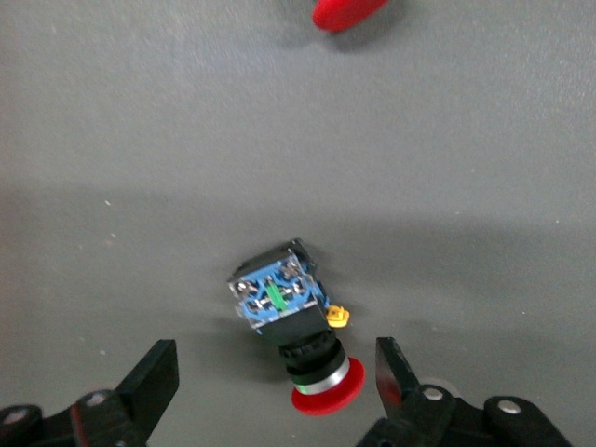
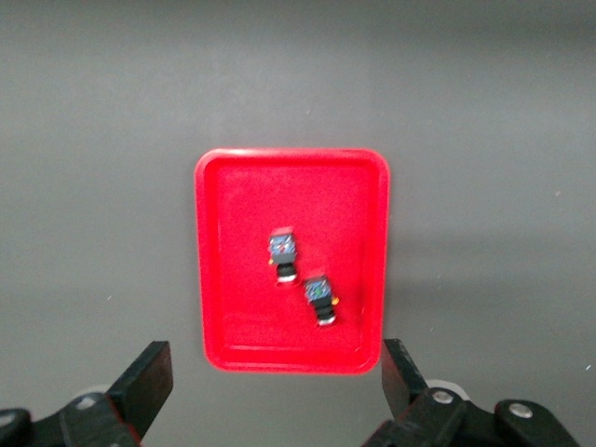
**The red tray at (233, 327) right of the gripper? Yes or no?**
No.

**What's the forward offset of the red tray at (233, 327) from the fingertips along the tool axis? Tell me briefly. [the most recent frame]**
Roughly 38.9cm.

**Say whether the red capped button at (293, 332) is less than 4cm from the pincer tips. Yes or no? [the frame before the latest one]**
Yes.

